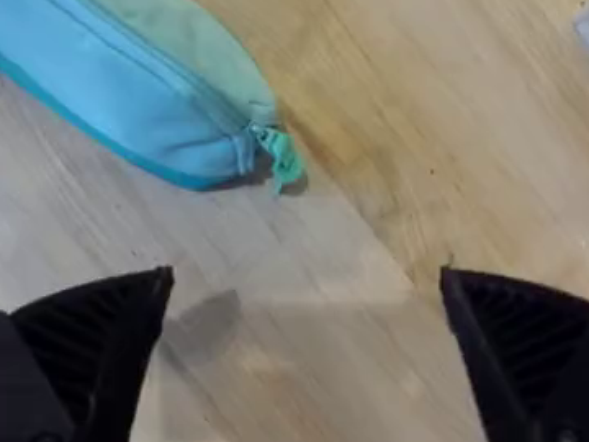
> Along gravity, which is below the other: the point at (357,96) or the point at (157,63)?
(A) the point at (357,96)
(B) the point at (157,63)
(A)
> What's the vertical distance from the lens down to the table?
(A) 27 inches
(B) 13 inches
(B)
